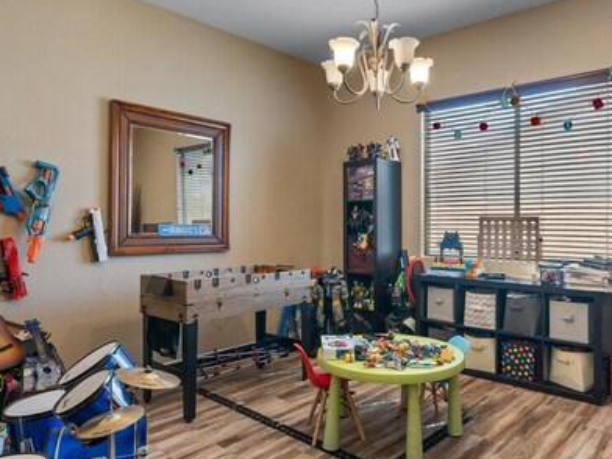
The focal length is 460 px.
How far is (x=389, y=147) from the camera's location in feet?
15.7

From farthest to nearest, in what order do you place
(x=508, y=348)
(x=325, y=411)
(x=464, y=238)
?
1. (x=464, y=238)
2. (x=508, y=348)
3. (x=325, y=411)

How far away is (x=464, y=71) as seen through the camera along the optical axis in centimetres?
430

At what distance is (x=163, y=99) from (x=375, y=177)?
6.52 feet

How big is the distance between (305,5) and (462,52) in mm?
1520

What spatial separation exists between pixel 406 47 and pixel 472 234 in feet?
7.40

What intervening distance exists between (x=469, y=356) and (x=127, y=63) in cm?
377

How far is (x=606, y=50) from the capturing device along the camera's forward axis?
11.2 ft

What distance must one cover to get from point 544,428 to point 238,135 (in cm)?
368

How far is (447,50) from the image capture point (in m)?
4.44

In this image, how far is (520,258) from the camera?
3758 mm

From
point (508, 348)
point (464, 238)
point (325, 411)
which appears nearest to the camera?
point (325, 411)

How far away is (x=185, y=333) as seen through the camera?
125 inches

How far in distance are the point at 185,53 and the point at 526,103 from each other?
10.0 ft

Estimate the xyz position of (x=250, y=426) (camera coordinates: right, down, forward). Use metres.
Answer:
(-0.35, 1.29, 3.02)

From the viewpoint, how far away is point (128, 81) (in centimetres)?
405

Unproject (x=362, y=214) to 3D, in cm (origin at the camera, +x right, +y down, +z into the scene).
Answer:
(60, -14, 469)

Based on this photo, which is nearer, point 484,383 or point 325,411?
point 325,411

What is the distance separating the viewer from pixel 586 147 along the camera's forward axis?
3.55 meters

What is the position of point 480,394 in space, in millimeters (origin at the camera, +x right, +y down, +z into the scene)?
(1361, 1286, 3415)

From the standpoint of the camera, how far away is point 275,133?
16.7 feet

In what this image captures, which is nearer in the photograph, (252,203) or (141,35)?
(141,35)

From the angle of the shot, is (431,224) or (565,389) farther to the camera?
(431,224)
